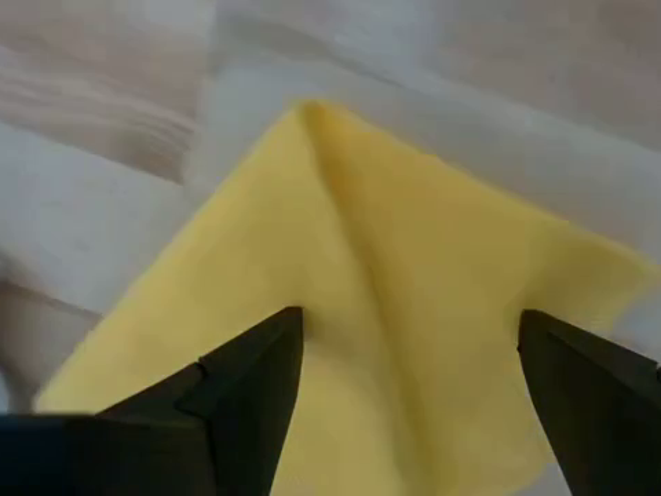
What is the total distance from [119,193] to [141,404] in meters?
0.077

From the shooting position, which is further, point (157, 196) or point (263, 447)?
point (157, 196)

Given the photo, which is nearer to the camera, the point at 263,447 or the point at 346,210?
the point at 263,447

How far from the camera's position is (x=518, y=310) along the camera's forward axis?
107 millimetres

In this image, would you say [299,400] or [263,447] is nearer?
[263,447]

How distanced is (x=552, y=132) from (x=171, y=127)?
9.3 cm

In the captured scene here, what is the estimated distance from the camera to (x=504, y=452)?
0.117 m

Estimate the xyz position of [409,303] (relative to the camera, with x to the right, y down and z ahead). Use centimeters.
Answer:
(2.0, 1.4, 11.1)

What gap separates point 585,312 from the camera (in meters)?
0.104

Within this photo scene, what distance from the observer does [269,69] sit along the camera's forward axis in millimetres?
109

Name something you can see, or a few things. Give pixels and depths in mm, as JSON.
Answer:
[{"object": "yellow cloth", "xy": [384, 276], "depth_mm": 111}]

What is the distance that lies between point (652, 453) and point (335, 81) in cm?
9.4

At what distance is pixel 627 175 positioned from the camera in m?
0.097

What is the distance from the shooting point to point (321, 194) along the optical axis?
107 millimetres

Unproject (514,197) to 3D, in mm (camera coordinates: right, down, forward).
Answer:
(44, -12, 104)

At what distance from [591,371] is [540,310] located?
2.8 cm

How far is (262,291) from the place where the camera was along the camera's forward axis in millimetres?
115

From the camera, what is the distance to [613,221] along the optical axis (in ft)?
0.328
